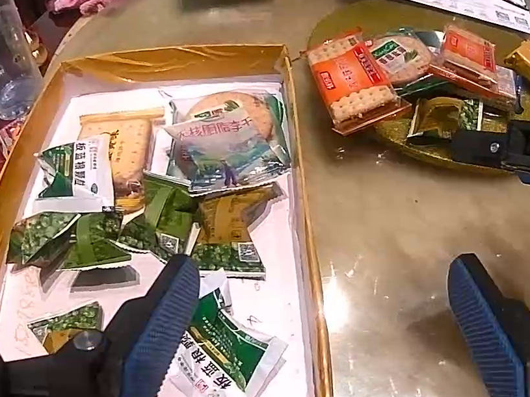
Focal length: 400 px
Where, right or left, would the gold round tray at <375, 17> be in a top-bottom flipped copy of the picture?
(A) right
(B) left
(A)
If a hand at the photo's centre reaches for the gold round tray at <375, 17>, does it go right or left?
(A) left
(B) right
(B)
